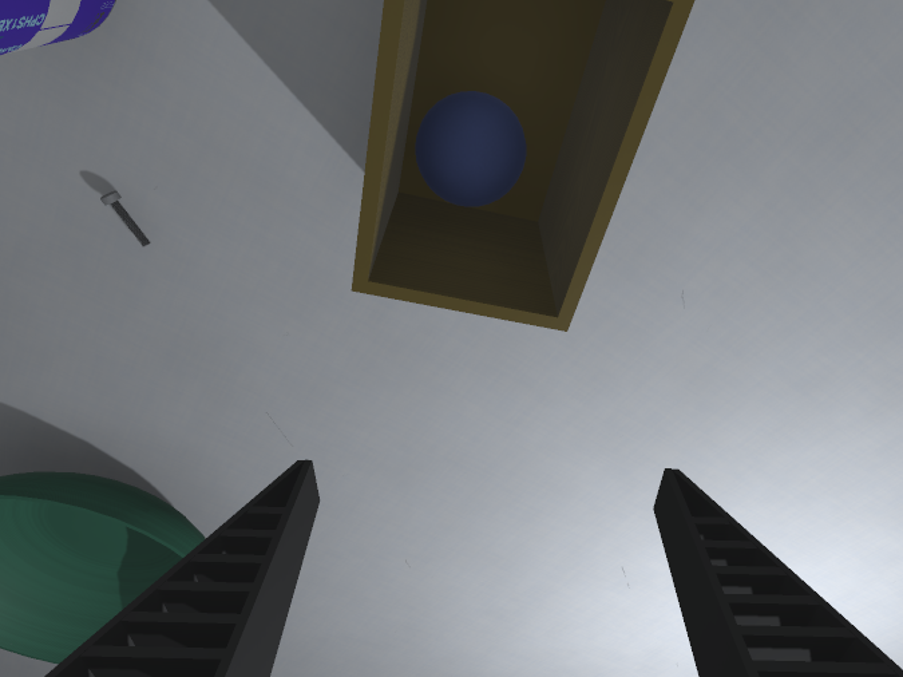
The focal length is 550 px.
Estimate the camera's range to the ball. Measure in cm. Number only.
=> 19.3
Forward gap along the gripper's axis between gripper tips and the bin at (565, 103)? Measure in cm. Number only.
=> 14.5
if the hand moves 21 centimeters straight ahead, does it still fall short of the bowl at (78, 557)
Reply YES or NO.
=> NO
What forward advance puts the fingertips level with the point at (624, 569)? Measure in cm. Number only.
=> 15.8
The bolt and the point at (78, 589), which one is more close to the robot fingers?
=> bolt
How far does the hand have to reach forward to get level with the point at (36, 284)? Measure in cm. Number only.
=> 14.8
